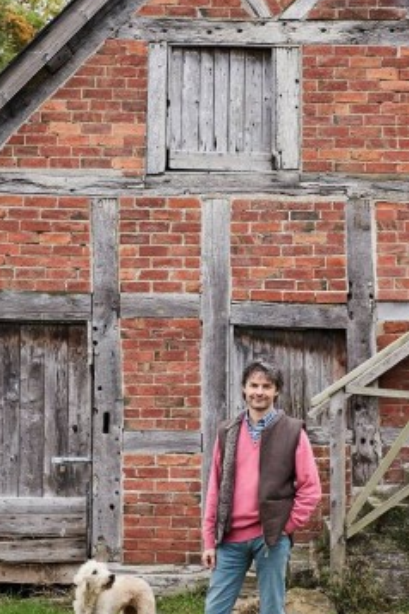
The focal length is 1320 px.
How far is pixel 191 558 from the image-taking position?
1134 centimetres

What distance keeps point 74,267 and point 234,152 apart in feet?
5.69

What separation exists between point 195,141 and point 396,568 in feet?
13.3

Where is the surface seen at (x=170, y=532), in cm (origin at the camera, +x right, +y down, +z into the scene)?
(-29, 194, 1135)

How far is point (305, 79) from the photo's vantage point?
38.0ft

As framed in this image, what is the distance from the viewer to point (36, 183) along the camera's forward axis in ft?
37.8

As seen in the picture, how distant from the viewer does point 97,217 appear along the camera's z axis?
1152 cm

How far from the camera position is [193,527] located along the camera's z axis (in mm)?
11339

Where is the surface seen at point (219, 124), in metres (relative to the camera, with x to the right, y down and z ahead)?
(0.13, -1.61, 11.64)

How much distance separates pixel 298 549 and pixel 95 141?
3.94 metres

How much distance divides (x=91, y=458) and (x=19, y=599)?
136cm

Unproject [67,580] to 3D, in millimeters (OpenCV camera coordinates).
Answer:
(-1187, 2374, 11486)

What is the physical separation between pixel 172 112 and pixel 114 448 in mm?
2987

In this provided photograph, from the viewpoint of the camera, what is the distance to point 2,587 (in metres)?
11.7

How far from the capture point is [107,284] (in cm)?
1148

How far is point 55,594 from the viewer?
11.5m

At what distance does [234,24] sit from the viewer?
38.1 ft

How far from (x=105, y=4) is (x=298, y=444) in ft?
18.0
